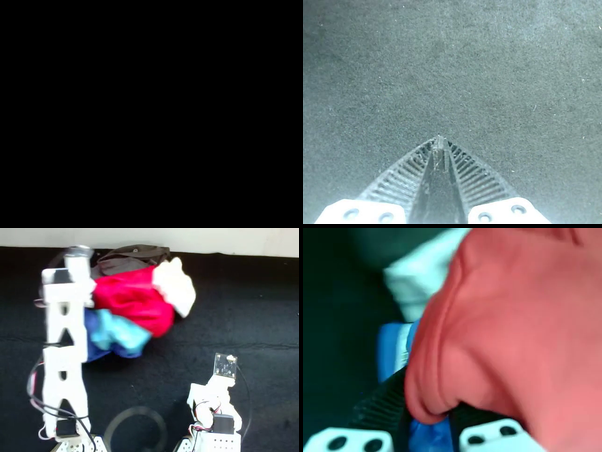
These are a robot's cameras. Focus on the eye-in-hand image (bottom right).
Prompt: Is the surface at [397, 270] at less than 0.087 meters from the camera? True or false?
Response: False.

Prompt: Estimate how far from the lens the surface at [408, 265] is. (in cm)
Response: 16.0 centimeters.

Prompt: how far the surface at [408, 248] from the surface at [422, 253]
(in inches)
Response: 0.5 inches.

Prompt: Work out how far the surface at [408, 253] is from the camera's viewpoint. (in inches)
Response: 6.4 inches.

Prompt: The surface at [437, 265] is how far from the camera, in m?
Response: 0.161 meters.

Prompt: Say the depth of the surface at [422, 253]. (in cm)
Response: 16.0 centimeters.

